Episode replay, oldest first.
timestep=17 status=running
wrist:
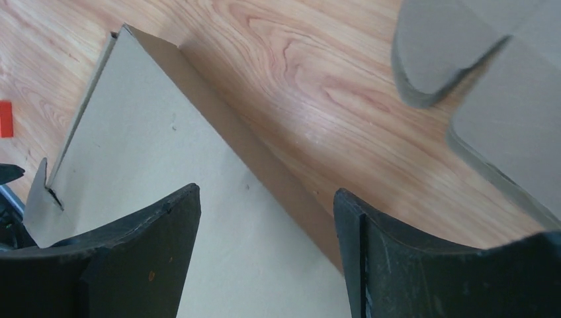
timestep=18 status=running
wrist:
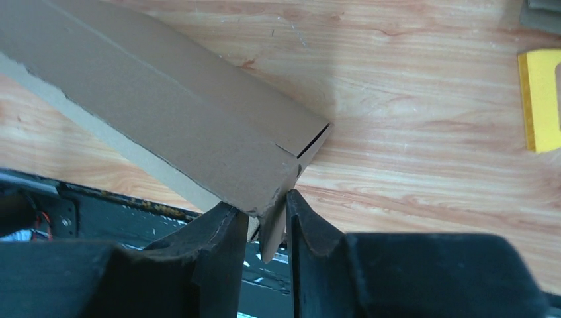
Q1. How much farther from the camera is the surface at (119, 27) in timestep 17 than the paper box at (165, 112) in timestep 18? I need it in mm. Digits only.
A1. 124

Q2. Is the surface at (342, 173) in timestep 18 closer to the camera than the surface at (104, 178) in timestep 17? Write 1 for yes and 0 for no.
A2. 0

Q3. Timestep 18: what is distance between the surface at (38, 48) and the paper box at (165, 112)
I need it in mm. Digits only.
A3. 93

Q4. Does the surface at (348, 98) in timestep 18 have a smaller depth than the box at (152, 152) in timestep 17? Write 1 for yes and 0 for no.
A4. 0

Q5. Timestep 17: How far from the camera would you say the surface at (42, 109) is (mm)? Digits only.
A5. 365

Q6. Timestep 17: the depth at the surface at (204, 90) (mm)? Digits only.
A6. 227

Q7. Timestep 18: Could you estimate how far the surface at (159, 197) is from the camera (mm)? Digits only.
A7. 408

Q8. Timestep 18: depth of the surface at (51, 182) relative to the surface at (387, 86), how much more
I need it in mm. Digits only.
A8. 151

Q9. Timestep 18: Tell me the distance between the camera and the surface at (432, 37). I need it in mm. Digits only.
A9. 286

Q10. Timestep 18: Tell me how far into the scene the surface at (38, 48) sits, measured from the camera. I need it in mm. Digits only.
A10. 172

